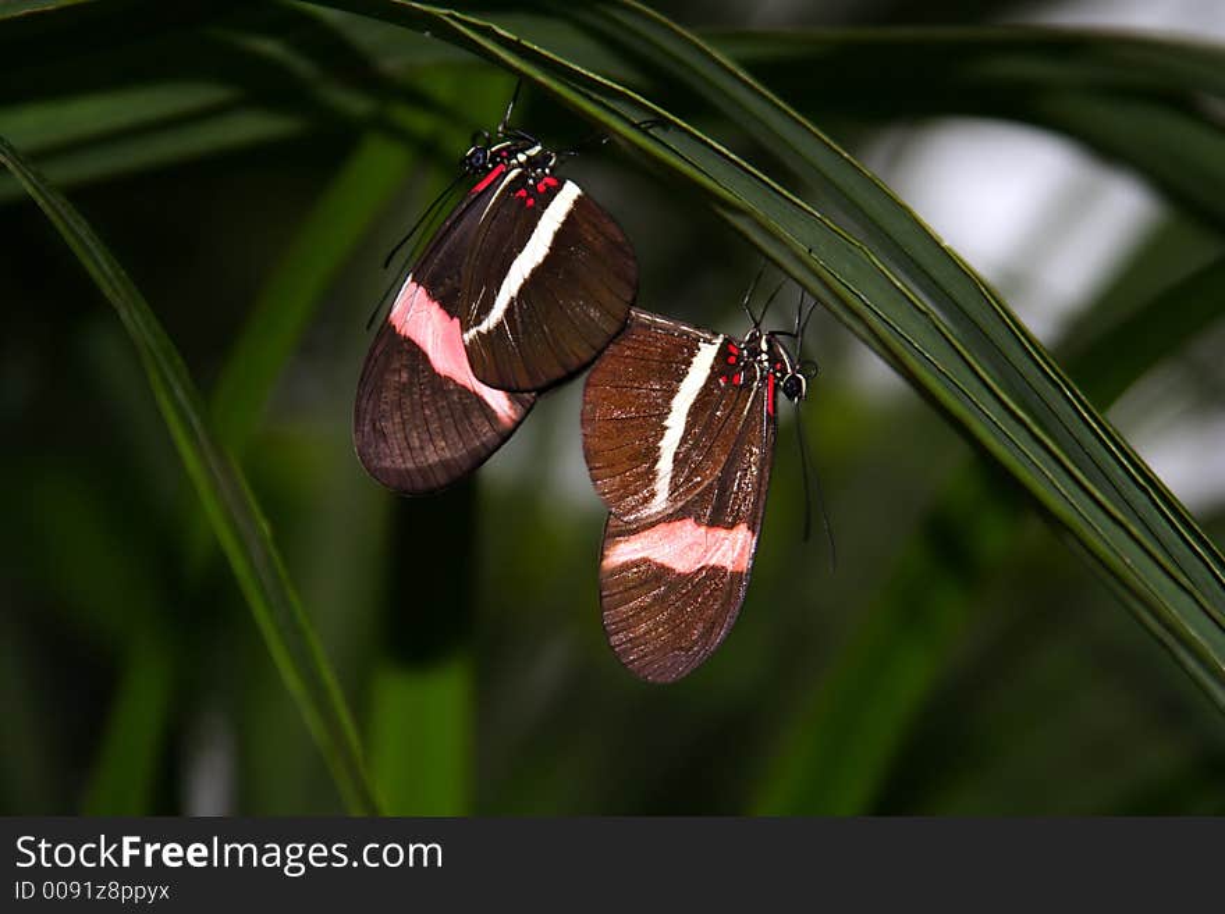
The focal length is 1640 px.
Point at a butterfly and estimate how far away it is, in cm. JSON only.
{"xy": [490, 316], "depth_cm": 17.0}
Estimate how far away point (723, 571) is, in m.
0.182
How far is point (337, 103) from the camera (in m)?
0.200
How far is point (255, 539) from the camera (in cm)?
15.5
